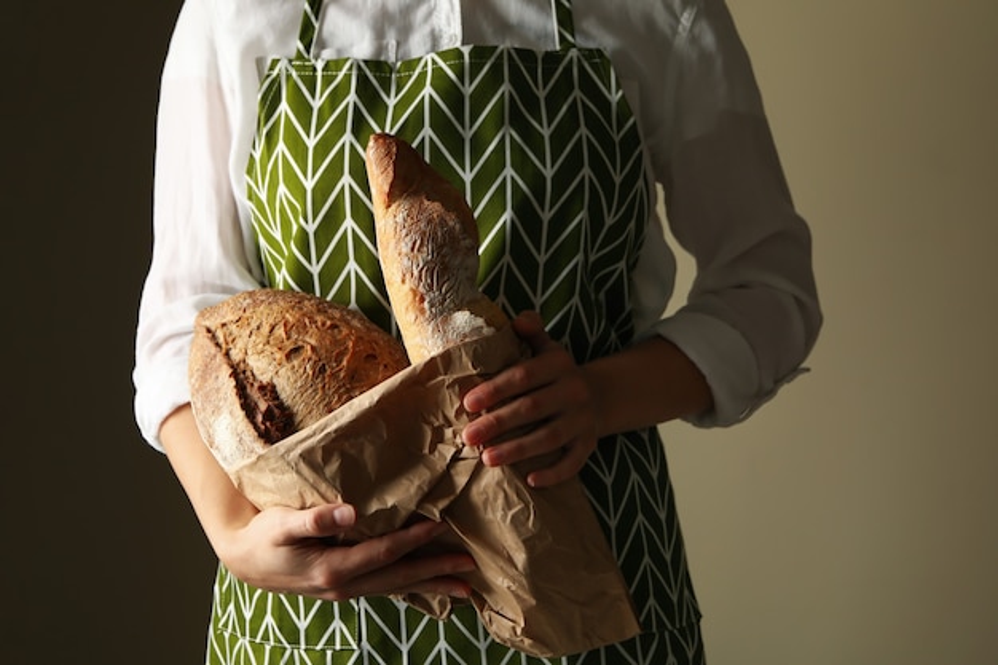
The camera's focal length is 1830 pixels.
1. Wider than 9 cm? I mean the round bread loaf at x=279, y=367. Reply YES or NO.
YES
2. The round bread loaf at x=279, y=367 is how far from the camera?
1.291 m
